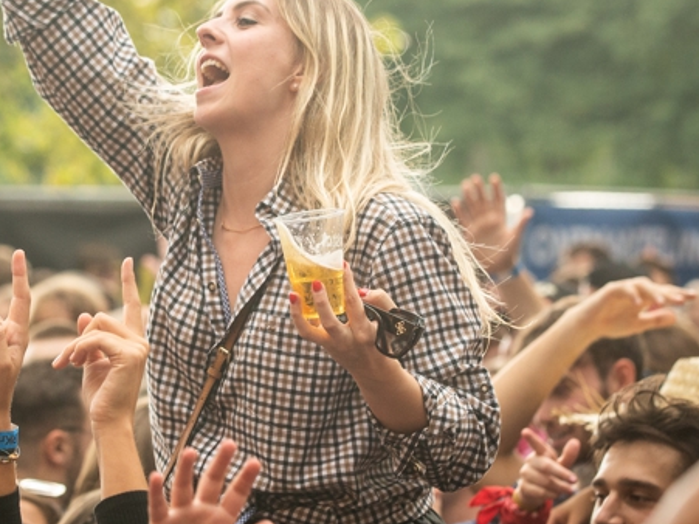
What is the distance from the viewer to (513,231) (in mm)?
4761

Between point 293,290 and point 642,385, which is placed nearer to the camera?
point 293,290

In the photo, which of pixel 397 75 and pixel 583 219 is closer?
pixel 397 75

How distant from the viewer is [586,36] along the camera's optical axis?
33584mm

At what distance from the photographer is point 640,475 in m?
3.31

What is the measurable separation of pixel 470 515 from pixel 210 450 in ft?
6.71

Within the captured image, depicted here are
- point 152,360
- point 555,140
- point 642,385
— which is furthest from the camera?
point 555,140

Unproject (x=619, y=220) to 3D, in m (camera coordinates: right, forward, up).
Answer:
(1.99, 11.19, 0.31)

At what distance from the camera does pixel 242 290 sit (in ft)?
9.29

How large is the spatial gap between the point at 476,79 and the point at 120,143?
30.7 meters

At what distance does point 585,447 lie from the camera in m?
4.25

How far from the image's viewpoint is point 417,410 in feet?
8.39

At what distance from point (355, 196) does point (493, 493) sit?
3.64 feet

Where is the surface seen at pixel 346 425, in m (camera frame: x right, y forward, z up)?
(-0.01, 2.77, -0.31)

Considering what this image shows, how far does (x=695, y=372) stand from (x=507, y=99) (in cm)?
2960

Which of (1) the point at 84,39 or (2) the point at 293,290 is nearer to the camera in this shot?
(2) the point at 293,290

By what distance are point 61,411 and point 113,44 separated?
1.79 metres

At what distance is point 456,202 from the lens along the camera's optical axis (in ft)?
15.9

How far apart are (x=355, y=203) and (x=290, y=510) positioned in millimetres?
604

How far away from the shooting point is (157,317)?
9.56ft

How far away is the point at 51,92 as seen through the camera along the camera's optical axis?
3.07 metres

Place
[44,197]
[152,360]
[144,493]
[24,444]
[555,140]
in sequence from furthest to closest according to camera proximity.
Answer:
[555,140], [44,197], [24,444], [152,360], [144,493]

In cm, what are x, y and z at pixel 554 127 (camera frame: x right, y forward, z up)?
(457, 3357, 304)
